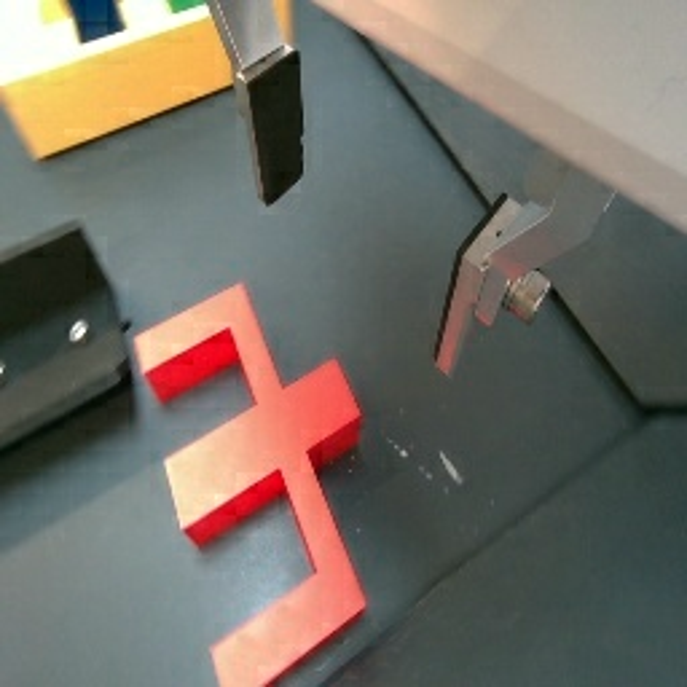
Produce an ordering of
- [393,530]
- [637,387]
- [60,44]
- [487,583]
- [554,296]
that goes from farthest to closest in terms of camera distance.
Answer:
[60,44]
[554,296]
[637,387]
[393,530]
[487,583]

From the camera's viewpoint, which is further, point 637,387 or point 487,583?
point 637,387

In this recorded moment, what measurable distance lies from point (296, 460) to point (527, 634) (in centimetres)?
12.0

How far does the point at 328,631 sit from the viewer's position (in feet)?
0.606

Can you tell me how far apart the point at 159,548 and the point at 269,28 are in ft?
0.653

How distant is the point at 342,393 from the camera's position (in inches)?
9.14

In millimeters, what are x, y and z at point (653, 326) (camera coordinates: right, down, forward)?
(193, -8, 252)

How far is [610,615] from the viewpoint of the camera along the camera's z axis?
17.1cm

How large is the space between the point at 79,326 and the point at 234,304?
104 mm

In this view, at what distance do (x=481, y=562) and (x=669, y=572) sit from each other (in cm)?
7.8

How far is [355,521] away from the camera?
23.4cm

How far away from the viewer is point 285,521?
0.765 ft

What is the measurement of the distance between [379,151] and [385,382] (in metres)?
0.166

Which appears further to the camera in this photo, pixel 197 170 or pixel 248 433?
pixel 197 170

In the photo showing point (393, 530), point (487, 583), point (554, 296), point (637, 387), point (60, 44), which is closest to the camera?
point (487, 583)

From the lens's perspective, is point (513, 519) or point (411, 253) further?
point (411, 253)

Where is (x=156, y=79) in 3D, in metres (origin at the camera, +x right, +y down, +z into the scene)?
(-0.151, -0.166, 0.349)

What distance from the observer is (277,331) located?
0.928 ft

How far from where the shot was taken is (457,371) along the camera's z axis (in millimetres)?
272

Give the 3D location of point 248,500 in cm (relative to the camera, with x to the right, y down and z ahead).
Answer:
(-4.6, 6.2, 22.0)

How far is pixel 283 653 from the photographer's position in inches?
7.13

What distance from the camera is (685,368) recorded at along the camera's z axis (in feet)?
0.796

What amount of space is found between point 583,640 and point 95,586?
9.16 inches
